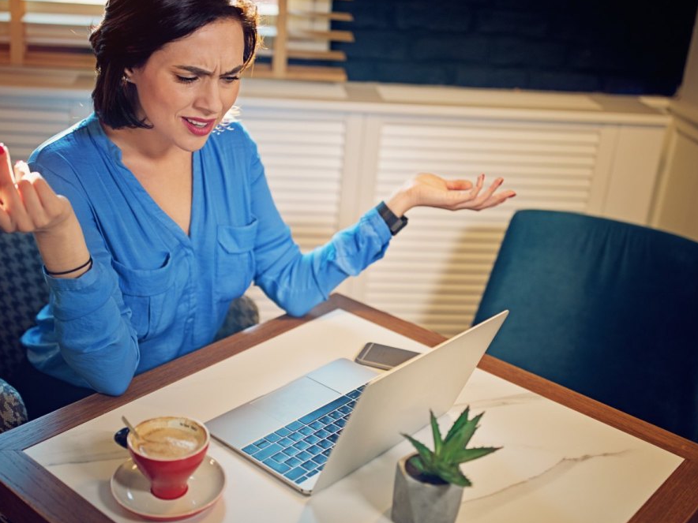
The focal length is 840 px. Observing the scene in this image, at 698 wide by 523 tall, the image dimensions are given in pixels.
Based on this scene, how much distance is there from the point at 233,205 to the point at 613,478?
0.85m

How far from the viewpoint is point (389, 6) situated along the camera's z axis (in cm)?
239

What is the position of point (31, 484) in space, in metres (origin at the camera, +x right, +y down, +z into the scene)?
(-0.41, 0.29, 1.09)

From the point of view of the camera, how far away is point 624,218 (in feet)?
8.11

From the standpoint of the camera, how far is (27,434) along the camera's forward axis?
3.90 feet

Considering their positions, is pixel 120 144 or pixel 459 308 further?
pixel 459 308

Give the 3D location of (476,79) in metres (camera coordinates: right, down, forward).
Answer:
(0.38, -0.54, 2.51)

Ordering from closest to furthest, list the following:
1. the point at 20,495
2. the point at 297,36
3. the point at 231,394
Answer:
1. the point at 20,495
2. the point at 231,394
3. the point at 297,36

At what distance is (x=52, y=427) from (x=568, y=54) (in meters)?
1.89

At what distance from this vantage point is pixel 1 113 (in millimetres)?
2053

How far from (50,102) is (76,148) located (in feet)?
2.25

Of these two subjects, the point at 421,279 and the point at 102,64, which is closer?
the point at 102,64

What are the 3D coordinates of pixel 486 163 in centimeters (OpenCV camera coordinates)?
(38, -27, 234)

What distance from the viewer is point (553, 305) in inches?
73.5

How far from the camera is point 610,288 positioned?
1814 millimetres

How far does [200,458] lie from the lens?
3.42 ft

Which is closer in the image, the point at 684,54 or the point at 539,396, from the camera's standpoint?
the point at 539,396

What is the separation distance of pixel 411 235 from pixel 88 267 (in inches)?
50.3

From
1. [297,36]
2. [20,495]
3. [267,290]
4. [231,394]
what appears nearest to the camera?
[20,495]

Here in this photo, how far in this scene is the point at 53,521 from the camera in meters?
1.03

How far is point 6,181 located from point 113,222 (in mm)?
354

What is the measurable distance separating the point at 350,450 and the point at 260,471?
0.14m

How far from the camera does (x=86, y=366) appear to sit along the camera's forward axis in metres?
1.27
